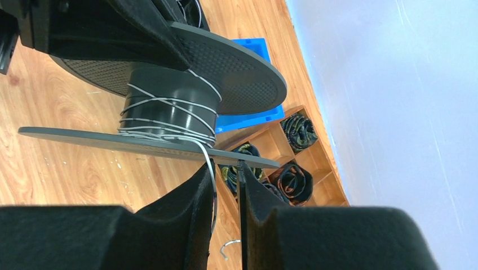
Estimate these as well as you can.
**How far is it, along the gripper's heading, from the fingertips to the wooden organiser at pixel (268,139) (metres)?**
0.268

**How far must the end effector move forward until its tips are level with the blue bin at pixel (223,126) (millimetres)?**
182

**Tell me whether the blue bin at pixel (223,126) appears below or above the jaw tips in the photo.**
above

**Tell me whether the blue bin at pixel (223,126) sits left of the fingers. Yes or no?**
yes

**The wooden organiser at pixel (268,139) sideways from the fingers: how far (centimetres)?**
right 7.6

